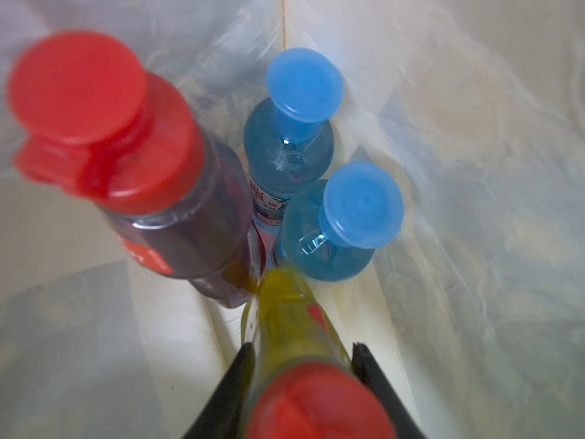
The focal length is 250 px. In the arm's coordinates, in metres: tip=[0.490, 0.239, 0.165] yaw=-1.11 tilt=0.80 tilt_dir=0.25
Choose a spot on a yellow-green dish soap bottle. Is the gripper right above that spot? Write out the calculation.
Yellow-green dish soap bottle: at (289, 312)
Spot straight below the gripper: (311, 358)
Error right in the image ≈ -0.010 m
Error up in the image ≈ 0.015 m
Image right, in the arm's axes = (cos(yaw), sin(yaw)) = (cos(-1.11), sin(-1.11)) = (0.445, -0.896)
Image up, in the arm's axes = (-sin(yaw), cos(yaw)) = (0.896, 0.445)
Move = error right * image right + error up * image up = -0.010 * (0.445, -0.896) + 0.015 * (0.896, 0.445) = (0.009, 0.016) m
New position = tip + move = (0.490, 0.239) + (0.009, 0.016) = (0.499, 0.255) m
Length of the move = sqrt(0.009^2 + 0.016^2) = 0.018 m
Lined up (within 0.02 m)? 0.018 < 0.02, so yes
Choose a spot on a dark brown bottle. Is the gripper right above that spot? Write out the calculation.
Dark brown bottle: at (183, 223)
Spot straight below the gripper: (311, 358)
Error right in the image ≈ -0.042 m
Error up in the image ≈ 0.037 m
Image right, in the arm's axes = (cos(yaw), sin(yaw)) = (cos(-1.11), sin(-1.11)) = (0.445, -0.896)
Image up, in the arm's axes = (-sin(yaw), cos(yaw)) = (0.896, 0.445)
Move = error right * image right + error up * image up = -0.042 * (0.445, -0.896) + 0.037 * (0.896, 0.445) = (0.014, 0.054) m
New position = tip + move = (0.490, 0.239) + (0.014, 0.054) = (0.504, 0.293) m
Length of the move = sqrt(0.014^2 + 0.054^2) = 0.056 m
Lined up (within 0.02 m)? 0.056 >= 0.02, so no
